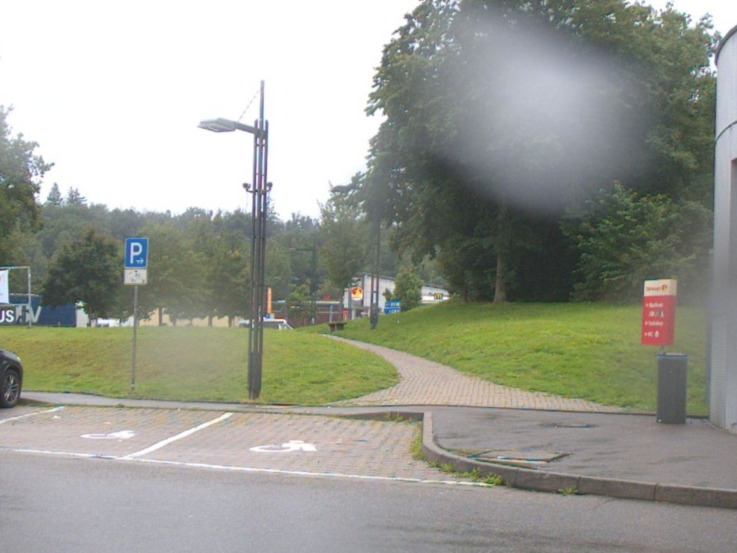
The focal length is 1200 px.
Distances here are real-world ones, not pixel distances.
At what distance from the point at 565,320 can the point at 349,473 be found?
23.1 metres

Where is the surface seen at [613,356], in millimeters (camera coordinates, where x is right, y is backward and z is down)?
(5862, -28754, 1819)

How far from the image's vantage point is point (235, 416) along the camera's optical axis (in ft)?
65.7

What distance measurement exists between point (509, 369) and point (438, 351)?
7.19 meters

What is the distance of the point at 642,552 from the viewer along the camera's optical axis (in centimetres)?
818

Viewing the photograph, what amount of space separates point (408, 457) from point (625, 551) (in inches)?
240

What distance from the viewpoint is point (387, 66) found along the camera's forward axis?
4432cm

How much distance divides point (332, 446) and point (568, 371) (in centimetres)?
1224

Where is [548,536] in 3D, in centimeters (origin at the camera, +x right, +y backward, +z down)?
(132, -874, 181)

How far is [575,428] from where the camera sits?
639 inches

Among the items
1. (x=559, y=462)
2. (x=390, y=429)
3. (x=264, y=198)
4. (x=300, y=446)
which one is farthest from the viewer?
(x=264, y=198)

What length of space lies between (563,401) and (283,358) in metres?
8.25

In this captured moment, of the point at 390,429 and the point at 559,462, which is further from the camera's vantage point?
the point at 390,429

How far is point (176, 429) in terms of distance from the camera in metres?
18.3

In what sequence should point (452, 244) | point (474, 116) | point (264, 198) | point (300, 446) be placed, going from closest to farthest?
1. point (300, 446)
2. point (264, 198)
3. point (474, 116)
4. point (452, 244)

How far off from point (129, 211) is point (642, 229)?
21.1 metres

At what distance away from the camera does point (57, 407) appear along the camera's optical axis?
74.6ft

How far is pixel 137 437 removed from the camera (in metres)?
17.1

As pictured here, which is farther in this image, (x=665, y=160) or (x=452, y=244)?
(x=452, y=244)

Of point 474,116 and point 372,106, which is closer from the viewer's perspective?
point 474,116

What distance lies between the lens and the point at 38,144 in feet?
179

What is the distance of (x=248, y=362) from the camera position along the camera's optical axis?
89.0ft

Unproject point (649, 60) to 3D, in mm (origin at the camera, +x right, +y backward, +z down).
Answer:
(9915, -42669, -7229)
